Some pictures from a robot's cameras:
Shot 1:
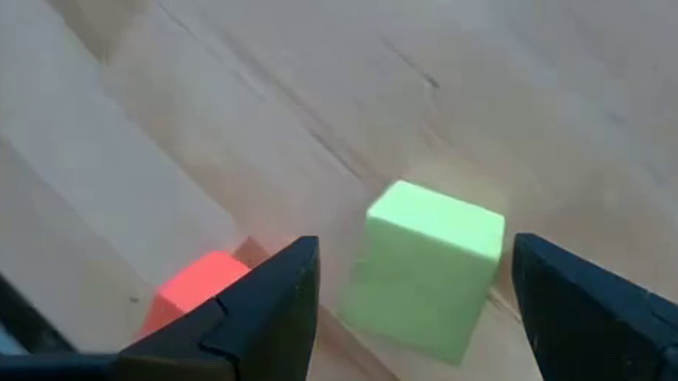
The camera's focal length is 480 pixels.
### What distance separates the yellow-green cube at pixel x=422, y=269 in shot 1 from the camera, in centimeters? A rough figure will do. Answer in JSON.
{"value_cm": 10}

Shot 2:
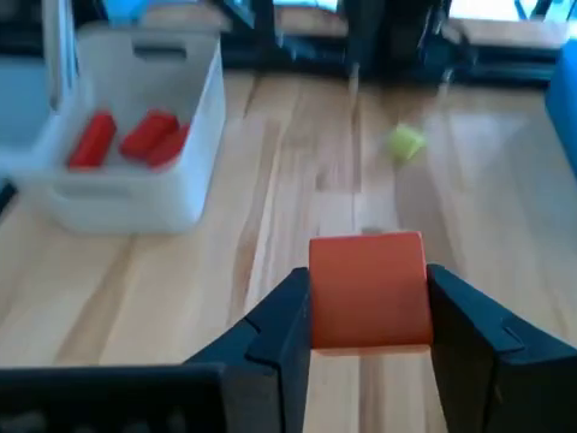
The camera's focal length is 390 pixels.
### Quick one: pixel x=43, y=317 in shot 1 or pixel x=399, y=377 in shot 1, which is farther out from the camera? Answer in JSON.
{"value": "pixel x=43, y=317 in shot 1"}

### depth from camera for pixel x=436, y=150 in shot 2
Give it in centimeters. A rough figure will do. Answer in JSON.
{"value_cm": 40}

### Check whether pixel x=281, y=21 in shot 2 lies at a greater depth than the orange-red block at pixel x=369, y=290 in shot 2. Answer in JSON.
{"value": true}

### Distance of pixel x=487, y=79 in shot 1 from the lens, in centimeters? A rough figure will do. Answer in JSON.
{"value_cm": 11}

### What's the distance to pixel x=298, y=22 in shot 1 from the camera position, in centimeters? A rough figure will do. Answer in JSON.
{"value_cm": 13}

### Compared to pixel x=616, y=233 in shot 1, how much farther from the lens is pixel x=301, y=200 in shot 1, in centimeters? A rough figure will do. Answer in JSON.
{"value_cm": 3}

